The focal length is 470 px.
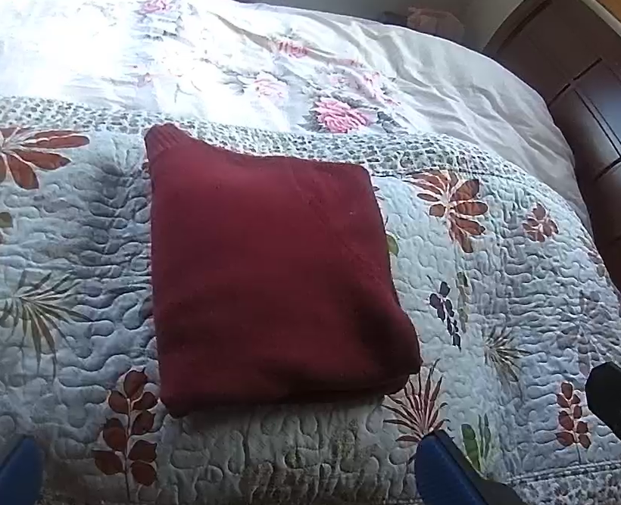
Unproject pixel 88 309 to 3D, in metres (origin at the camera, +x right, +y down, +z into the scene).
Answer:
(-0.198, 0.049, 0.378)

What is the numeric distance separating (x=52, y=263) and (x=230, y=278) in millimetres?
179

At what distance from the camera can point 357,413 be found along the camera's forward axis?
39.6 centimetres

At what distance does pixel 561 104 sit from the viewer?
1203mm

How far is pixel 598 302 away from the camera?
0.62 m

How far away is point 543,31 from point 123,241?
4.967 feet

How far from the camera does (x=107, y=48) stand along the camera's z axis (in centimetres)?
96.8

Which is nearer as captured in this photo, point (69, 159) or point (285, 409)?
point (285, 409)

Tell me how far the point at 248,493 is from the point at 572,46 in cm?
149.8

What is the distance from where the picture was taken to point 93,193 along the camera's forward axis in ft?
1.50

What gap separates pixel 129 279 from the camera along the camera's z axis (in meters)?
0.40

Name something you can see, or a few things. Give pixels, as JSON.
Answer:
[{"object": "dark red knitted garment", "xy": [273, 270]}]

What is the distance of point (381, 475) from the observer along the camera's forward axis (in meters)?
0.38

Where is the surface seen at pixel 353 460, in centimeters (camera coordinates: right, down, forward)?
(4.3, 18.1, 37.8)

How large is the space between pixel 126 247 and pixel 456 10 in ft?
6.97

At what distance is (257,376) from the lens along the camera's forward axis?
14.50 inches

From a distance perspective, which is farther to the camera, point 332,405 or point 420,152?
point 420,152

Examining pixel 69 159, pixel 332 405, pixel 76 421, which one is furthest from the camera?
pixel 69 159
